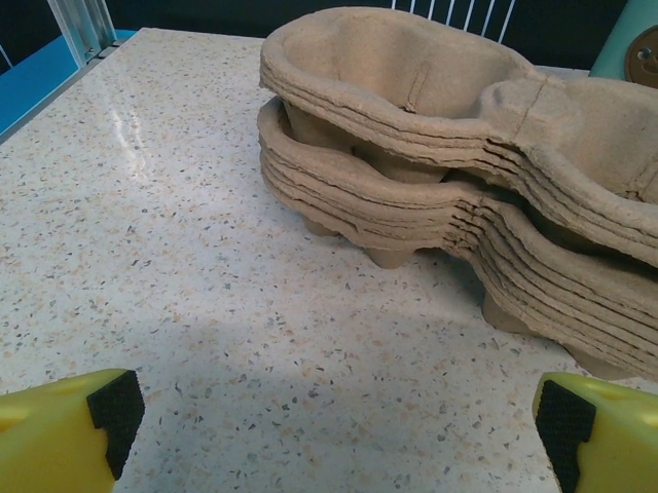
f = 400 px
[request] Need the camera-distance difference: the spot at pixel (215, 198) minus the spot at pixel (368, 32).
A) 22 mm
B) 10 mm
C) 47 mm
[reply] C
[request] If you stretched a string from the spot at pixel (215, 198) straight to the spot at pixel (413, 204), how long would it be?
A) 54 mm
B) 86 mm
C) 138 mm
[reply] C
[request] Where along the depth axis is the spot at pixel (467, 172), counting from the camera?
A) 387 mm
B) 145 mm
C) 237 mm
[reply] B
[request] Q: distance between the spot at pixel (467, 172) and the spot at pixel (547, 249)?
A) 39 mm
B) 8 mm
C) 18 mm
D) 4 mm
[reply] A
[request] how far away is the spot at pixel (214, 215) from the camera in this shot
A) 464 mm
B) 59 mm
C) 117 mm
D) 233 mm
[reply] D
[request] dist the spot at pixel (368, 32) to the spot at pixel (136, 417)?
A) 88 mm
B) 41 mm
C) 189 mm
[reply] C
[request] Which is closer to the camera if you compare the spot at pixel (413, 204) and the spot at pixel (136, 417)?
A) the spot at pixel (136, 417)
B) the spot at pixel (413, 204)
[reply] A
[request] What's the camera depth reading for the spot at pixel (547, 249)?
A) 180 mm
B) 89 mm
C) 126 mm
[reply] C
